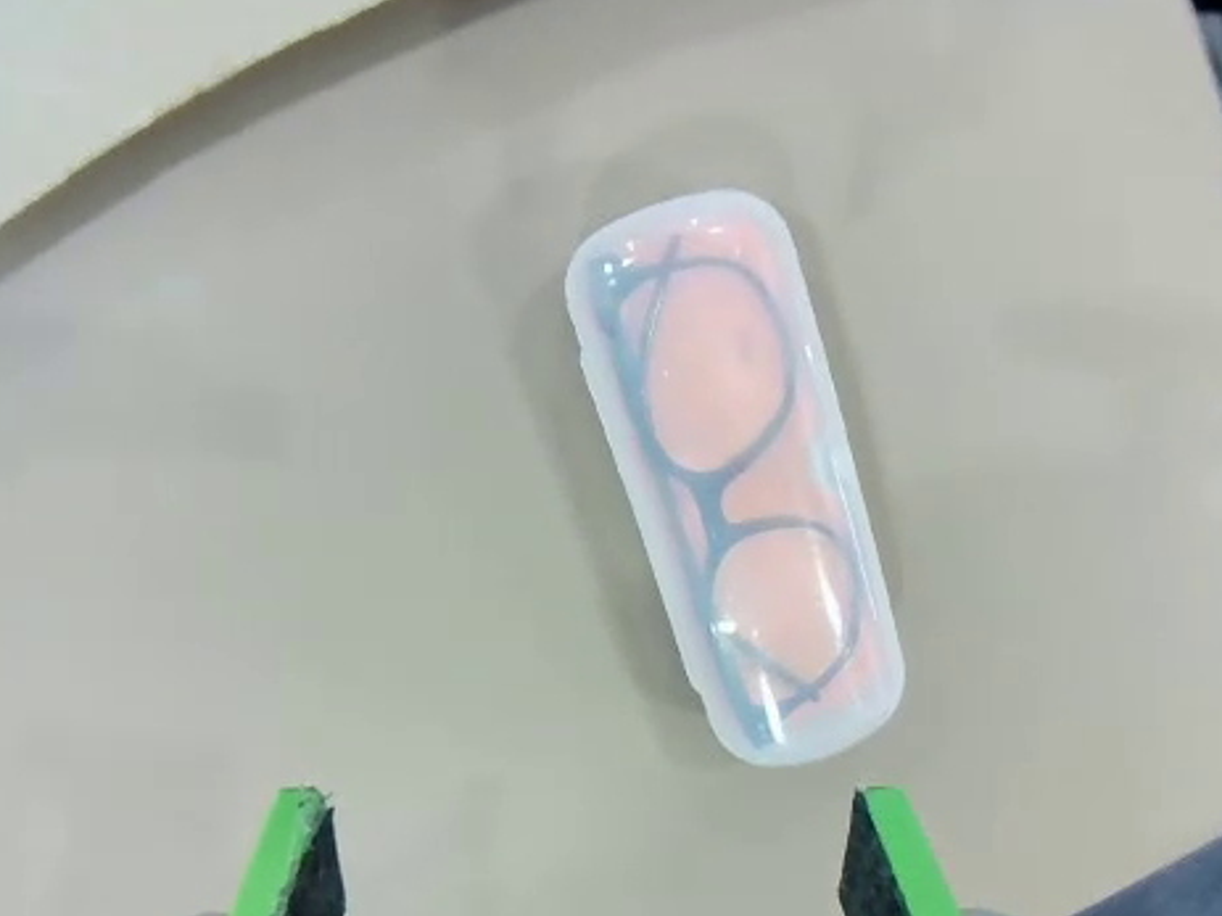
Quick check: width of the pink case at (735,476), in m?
0.066 m
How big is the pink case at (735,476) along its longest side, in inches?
6.7 in
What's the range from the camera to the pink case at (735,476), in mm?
270 mm
